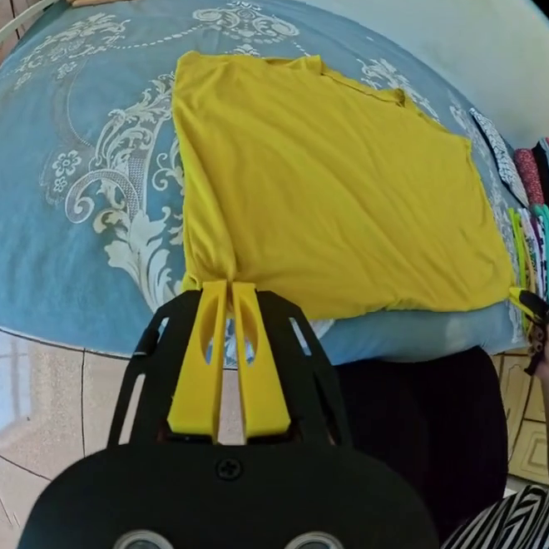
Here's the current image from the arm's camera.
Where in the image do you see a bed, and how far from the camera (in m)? (35,219), 0.16 meters
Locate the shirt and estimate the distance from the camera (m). (326,177), 0.27 meters
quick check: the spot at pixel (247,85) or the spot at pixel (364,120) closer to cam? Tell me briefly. The spot at pixel (247,85).
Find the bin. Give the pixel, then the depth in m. I don't see the bin anywhere in the frame.
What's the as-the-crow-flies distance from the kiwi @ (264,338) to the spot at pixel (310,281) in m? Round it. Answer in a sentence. I can't see the kiwi here.
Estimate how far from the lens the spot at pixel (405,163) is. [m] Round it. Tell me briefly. Around 0.34 meters.
